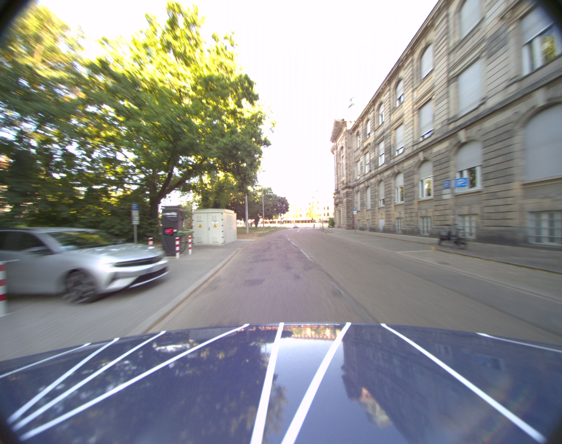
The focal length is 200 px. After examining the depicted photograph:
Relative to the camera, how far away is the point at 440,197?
43.9 feet

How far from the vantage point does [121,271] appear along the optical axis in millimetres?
3908

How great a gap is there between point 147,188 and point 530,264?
20489mm

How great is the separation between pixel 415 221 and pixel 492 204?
6105 mm

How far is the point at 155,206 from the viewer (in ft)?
46.6

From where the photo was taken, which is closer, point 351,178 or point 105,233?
point 105,233

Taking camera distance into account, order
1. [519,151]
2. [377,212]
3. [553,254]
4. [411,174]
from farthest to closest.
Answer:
1. [377,212]
2. [411,174]
3. [519,151]
4. [553,254]

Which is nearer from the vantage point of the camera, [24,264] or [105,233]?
[24,264]

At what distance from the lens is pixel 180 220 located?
9.22 meters

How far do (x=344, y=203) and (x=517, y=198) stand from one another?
2335 cm

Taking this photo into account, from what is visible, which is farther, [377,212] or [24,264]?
[377,212]

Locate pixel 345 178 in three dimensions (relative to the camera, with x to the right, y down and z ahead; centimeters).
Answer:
(1029, -732, 3194)

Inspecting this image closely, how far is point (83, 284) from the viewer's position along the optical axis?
3.67 metres

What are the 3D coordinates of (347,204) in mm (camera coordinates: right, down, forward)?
(10249, -3093, 30835)

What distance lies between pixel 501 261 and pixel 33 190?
17599 millimetres

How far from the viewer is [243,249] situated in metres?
12.8

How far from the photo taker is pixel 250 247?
1353cm

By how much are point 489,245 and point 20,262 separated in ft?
55.1

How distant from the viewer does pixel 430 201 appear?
47.8ft

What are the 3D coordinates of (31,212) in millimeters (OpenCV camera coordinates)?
(-8732, -408, 6883)

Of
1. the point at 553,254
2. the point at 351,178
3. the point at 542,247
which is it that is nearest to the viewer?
the point at 553,254

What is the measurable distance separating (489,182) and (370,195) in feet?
50.4

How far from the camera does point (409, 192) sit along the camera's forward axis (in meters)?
16.7
